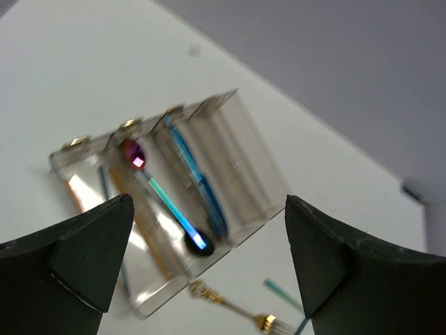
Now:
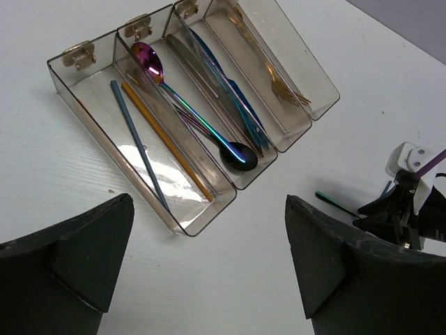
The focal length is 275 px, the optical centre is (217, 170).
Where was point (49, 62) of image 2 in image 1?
[52, 153]
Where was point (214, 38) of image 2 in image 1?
[195, 136]
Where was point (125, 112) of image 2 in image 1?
[106, 193]
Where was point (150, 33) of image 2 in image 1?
[140, 131]
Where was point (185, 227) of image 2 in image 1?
[139, 305]
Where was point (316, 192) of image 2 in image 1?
[266, 280]
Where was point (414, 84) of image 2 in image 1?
[361, 190]
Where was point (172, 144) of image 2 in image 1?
[142, 225]
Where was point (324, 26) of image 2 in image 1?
[288, 135]
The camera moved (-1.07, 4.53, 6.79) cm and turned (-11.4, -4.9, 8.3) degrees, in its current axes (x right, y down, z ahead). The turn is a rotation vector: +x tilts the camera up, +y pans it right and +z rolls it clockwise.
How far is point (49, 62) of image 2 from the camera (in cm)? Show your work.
In image 1: (52, 153)
Lens distortion: small
Corrected for the turn = (52, 153) rotated by (11.4, 4.9, -8.3) degrees = (75, 121)
Shift in y = 121 − 62 = 59 px
Pixels from centre = 121 − 170 = -49 px
Depth = (focal length × move down − pixels from centre × move ahead) / shift = (275 × 4.53 − (-49) × 6.79) / 59 = (1245.75 − (-332.71)) / 59 = 1578.46 / 59 = 26.8 cm
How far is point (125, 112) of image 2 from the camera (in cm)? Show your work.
In image 1: (106, 193)
Lens distortion: small
Corrected for the turn = (106, 193) rotated by (11.4, 4.9, -8.3) degrees = (133, 152)
Shift in y = 152 − 112 = 40 px
Pixels from centre = 152 − 170 = -18 px
Depth = (focal length × move down − pixels from centre × move ahead) / shift = (275 × 4.53 − (-18) × 6.79) / 40 = (1245.75 − (-122.22)) / 40 = 1367.97 / 40 = 34.2 cm
